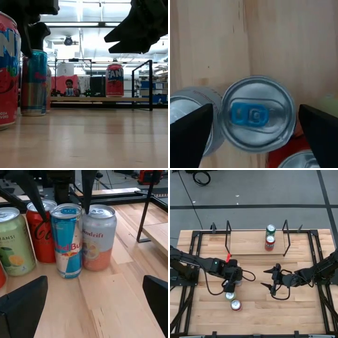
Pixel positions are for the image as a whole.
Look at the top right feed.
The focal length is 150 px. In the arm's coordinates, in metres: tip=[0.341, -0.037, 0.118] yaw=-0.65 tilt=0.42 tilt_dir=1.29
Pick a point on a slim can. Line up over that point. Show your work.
Slim can: pixel (256, 114)
Going straight down, the gripper lands at: (257, 111)
Error right in the picture ~ -0.001 m
Error up in the picture ~ -0.001 m
Picture right, in the arm's axes = (cos(yaw), sin(yaw)) = (cos(-0.65), sin(-0.65)) = (0.796, -0.605)
Picture up, in the arm's axes = (-sin(yaw), cos(yaw)) = (0.605, 0.796)
Move = error right * picture right + error up * picture up = -0.001 * (0.796, -0.605) + (-0.001) * (0.605, 0.796) = (-0.001, 0.000) m
Goal = tip + move = (0.341, -0.037) + (-0.001, 0.000) = (0.340, -0.037) m
Distance to move = sqrt((-0.001)**2 + 0.000**2) = 0.001 m
Lined up before the move (within 0.02 m)? 0.001 < 0.02, so yes
